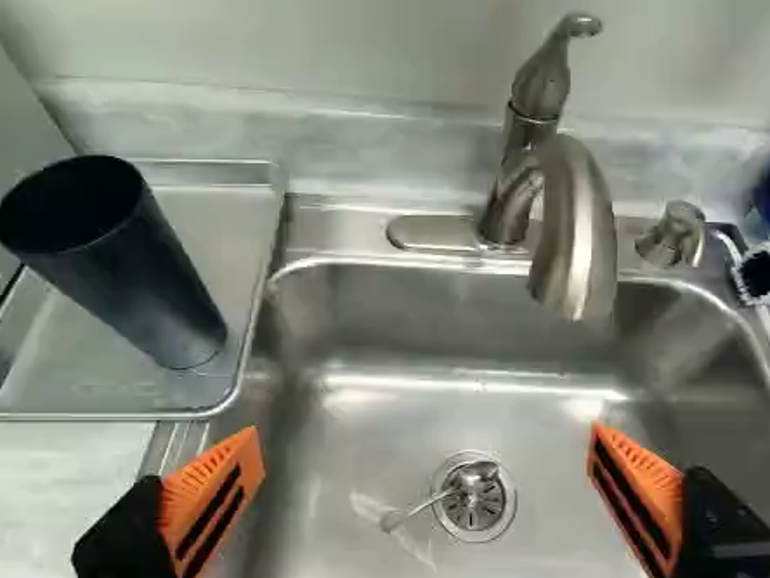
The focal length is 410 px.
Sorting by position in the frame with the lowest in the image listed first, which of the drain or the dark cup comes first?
the drain
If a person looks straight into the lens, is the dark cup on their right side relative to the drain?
yes
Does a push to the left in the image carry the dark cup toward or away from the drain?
away from
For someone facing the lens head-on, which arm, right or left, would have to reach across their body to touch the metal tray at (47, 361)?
left
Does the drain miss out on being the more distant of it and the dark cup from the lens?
no
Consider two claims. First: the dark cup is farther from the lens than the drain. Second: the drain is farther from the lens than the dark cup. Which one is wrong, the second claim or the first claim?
the first claim
